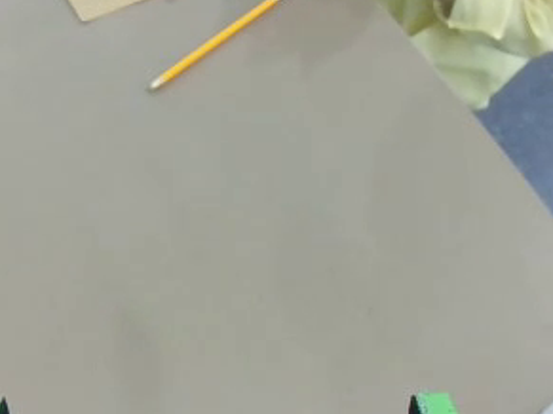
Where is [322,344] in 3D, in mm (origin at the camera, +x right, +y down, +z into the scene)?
(36, 107, 530)

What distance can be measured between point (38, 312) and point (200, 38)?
0.972ft

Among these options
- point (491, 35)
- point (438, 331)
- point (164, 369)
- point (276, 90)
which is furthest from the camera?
point (491, 35)

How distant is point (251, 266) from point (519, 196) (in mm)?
262

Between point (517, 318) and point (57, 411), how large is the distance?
0.38 meters

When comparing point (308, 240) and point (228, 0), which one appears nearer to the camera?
point (308, 240)

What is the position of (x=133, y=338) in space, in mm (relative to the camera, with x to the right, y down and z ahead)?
(-107, 100, 509)

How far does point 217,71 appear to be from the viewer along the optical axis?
62.5 cm

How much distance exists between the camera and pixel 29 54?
60.5 centimetres

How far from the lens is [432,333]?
54.8 cm

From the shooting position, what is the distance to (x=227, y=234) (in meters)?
0.56

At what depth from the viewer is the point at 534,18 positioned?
2.267ft

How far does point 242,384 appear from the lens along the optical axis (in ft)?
1.66

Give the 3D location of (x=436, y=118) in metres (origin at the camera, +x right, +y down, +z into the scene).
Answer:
(0.151, -0.083, 0.640)

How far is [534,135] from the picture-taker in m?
1.82

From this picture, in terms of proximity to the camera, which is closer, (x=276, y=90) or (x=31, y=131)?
(x=31, y=131)

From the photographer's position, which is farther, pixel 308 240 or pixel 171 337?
pixel 308 240

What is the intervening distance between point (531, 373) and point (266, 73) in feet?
1.17

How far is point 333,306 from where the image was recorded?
1.787 ft

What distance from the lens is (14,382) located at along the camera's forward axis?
1.573 ft

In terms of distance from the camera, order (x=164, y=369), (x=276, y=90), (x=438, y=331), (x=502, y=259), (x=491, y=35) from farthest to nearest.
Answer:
(x=491, y=35) > (x=276, y=90) > (x=502, y=259) > (x=438, y=331) > (x=164, y=369)

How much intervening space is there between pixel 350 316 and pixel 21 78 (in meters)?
0.36

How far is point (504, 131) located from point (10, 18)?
147.9cm
